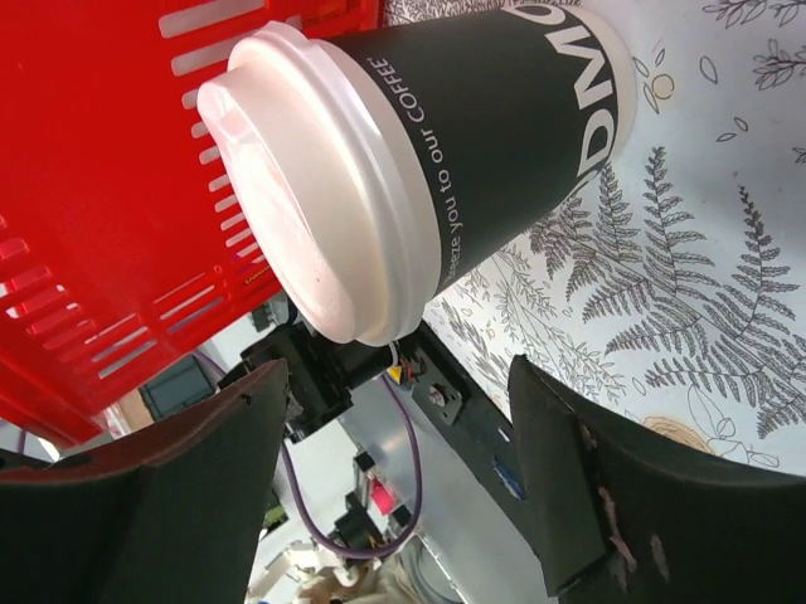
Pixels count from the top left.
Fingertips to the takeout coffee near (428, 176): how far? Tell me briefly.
Close to 0.063 metres.
